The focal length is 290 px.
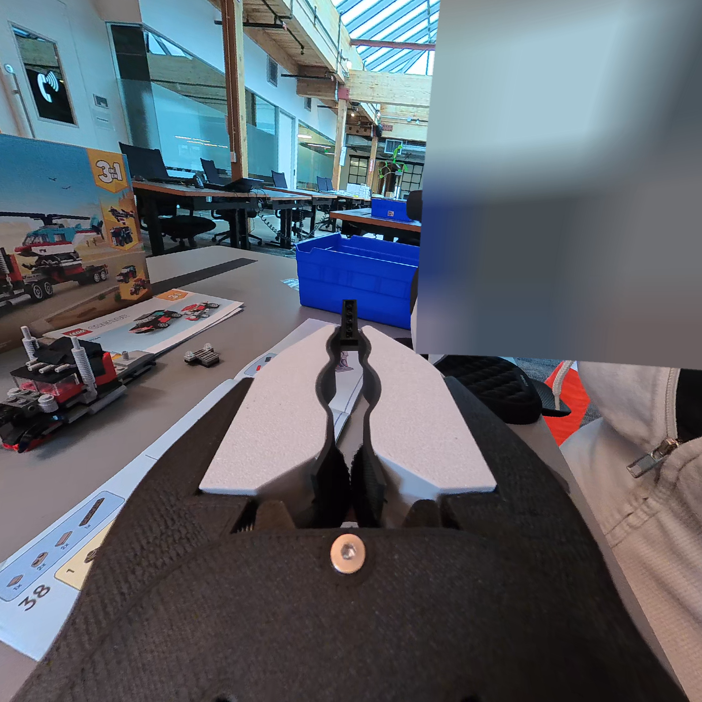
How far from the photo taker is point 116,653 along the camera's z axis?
4.0cm

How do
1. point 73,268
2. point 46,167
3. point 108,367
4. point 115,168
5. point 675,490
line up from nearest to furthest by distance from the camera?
point 675,490 < point 108,367 < point 46,167 < point 73,268 < point 115,168

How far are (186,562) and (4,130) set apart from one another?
17.867ft

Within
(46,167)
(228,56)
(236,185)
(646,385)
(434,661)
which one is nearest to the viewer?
(434,661)

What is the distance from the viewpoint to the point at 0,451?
0.654ft

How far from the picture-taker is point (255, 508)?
0.202 feet

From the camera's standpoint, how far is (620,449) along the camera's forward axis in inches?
8.39

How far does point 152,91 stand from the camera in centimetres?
417.7

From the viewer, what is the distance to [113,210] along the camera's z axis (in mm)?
370

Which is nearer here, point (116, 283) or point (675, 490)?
point (675, 490)

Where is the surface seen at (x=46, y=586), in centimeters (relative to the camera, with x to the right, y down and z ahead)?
(-14.6, 11.2, 14.1)

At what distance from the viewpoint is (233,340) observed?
37.6cm

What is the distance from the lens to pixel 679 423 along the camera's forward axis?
173mm

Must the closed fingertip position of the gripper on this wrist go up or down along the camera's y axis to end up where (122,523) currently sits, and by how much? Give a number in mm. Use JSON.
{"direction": "down", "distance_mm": 43}

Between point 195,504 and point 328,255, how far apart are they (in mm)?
428

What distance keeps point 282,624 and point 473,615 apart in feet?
0.090

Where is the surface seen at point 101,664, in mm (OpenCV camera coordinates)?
(-33, 41, 39)

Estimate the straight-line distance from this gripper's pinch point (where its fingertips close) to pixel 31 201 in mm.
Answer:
372

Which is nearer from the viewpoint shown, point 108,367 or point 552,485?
point 552,485

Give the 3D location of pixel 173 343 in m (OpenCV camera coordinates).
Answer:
(-0.207, -0.009, 0.343)

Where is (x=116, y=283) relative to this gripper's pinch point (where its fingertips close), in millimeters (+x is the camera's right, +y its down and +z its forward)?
(-314, -81, 251)

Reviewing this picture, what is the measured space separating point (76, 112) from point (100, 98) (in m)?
0.438

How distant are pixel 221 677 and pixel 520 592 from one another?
4.3cm

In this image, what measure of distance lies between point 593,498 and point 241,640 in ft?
0.893

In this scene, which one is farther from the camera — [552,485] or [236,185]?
[236,185]

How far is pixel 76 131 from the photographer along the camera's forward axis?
3.801 metres

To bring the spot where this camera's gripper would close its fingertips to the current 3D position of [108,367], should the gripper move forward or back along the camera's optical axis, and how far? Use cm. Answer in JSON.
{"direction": "forward", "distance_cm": 9.3}
